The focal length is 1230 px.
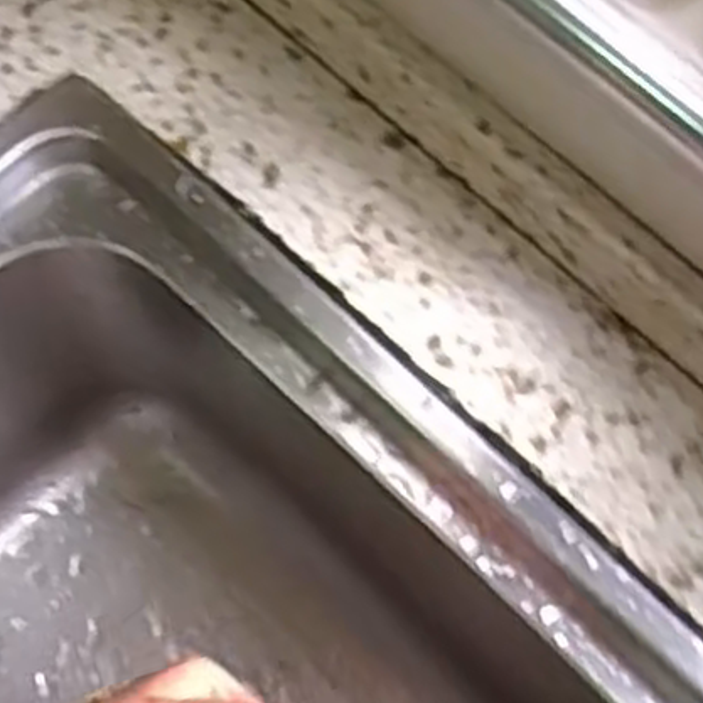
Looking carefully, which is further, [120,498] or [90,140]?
[120,498]

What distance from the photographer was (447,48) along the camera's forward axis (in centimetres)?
44.8

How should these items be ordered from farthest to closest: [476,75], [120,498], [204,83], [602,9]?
[120,498] → [204,83] → [476,75] → [602,9]

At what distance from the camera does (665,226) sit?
416mm

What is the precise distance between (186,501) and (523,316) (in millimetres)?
248

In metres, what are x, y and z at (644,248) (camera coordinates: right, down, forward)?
(0.103, -0.036, 0.430)

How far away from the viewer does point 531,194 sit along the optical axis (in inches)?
17.59

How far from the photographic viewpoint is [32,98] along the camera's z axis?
0.49 meters

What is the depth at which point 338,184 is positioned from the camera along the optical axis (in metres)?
0.48

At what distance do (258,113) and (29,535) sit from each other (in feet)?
0.88

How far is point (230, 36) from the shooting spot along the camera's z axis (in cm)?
50.3

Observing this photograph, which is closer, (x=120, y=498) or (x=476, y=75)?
(x=476, y=75)

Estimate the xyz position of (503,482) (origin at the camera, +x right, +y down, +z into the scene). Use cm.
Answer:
(5.5, 4.8, 45.2)

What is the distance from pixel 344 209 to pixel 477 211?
5.2 cm

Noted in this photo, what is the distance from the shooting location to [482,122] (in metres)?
0.45

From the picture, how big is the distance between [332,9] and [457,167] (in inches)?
3.05

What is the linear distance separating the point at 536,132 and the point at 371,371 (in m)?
0.11

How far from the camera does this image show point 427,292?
0.47m

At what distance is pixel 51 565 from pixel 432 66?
0.34 metres

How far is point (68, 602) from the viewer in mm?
635

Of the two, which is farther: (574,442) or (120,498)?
(120,498)

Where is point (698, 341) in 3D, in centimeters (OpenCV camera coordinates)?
(12.3, -0.4, 43.5)

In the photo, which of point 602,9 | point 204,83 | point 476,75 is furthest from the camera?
point 204,83
